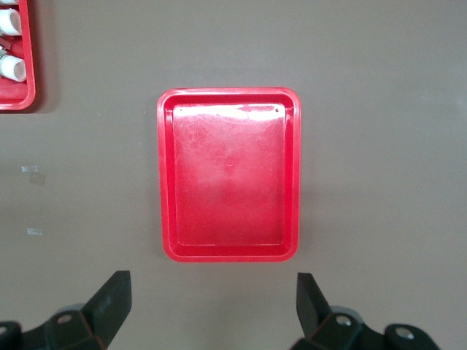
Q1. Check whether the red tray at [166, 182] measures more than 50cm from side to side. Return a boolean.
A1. false

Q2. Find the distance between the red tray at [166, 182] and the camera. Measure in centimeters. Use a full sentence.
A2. Measured from the camera, the red tray at [166, 182] is 53.5cm away.

